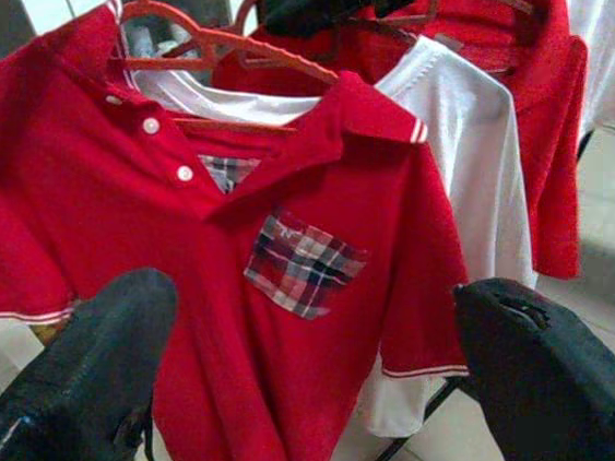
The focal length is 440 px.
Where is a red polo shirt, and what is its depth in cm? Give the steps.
Location: (250, 271)
Opposite edges: (6, 59), (373, 361)
Span in the image = √((373 − 6)² + (361 − 59)²) = 475 px
Actual span ≈ 40.2 cm
Distance from the camera = focal length × actual span / span in the image = 440 × 40.2 / 475 = 37.2 cm
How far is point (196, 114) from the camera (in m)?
0.33
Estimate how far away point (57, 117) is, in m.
0.32
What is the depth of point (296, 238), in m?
0.36
